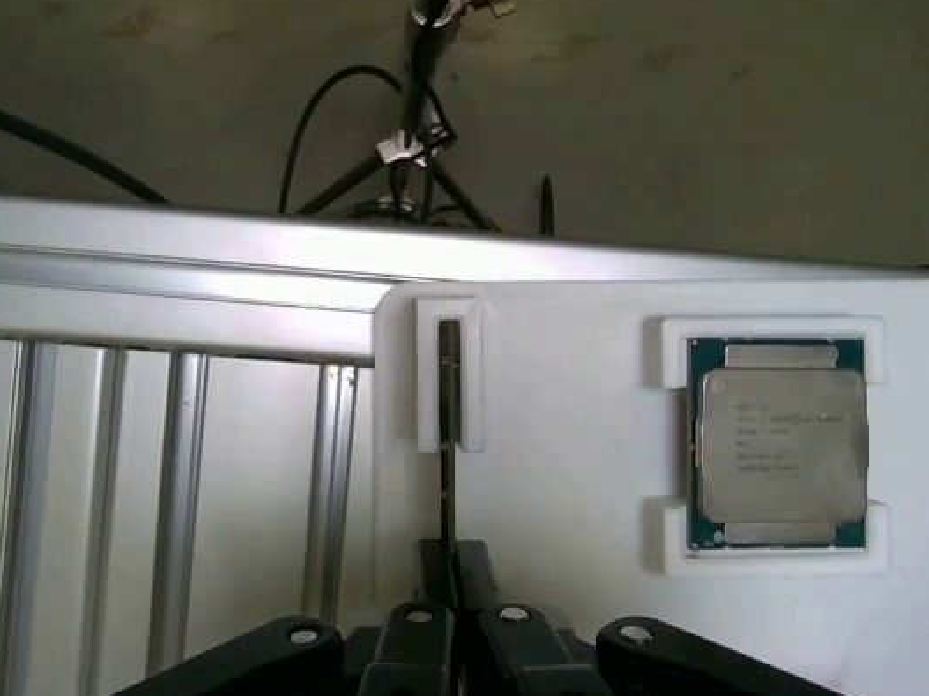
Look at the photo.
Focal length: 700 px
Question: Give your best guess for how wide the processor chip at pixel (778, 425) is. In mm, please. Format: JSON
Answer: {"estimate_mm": 43}

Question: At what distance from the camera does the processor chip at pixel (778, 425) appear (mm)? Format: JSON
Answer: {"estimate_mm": 165}

